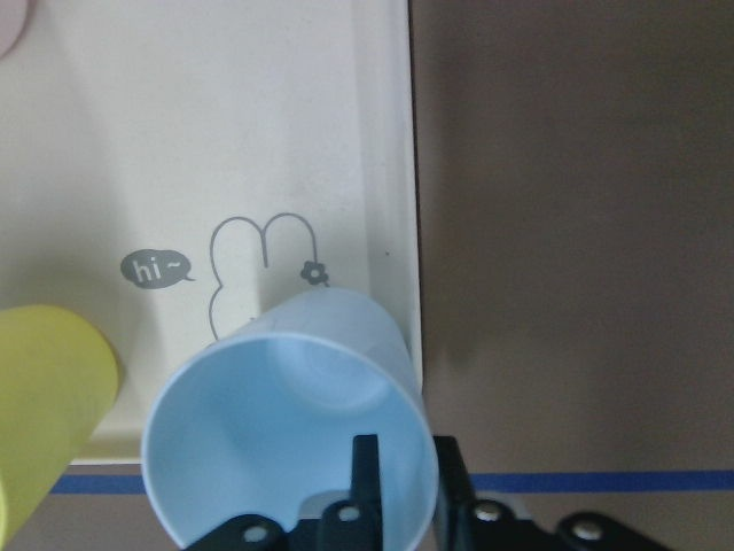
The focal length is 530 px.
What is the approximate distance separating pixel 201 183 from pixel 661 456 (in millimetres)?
220

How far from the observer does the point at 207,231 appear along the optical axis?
20.8 cm

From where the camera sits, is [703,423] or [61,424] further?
[703,423]

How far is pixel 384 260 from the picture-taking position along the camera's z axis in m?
0.207

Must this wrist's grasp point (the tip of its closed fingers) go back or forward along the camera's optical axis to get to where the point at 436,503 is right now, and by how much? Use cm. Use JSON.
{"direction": "back", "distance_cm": 1.8}

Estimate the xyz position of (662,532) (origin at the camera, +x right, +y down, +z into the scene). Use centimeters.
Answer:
(13.0, 11.3, 23.5)

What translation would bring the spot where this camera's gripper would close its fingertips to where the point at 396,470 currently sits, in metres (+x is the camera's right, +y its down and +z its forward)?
(-0.004, 0.004, 0.009)

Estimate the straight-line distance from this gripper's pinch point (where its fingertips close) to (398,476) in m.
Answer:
0.007

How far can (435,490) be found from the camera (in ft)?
0.453

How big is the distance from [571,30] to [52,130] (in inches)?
7.63

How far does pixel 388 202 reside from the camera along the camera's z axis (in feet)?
0.660

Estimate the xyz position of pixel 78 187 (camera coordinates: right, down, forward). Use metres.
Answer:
(-0.113, -0.035, 0.206)

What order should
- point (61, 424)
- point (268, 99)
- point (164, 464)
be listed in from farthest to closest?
point (268, 99)
point (61, 424)
point (164, 464)

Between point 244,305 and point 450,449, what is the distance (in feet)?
0.347

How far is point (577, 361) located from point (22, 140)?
234 millimetres

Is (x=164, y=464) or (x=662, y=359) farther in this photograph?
(x=662, y=359)

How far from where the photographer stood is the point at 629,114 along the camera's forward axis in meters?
0.192

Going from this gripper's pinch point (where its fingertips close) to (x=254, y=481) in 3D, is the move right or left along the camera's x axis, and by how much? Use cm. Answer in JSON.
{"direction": "left", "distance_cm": 4.9}

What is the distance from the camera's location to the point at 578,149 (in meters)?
0.196

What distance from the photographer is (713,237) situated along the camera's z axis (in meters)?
0.202

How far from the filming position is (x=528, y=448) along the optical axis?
0.747 feet

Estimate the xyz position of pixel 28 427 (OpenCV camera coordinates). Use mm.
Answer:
(-101, 44, 157)

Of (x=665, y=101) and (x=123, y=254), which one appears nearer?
(x=665, y=101)

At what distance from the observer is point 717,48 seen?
0.185m

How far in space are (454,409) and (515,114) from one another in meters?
0.120

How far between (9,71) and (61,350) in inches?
4.13

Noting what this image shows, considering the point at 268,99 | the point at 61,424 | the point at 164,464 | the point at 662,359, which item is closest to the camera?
the point at 164,464
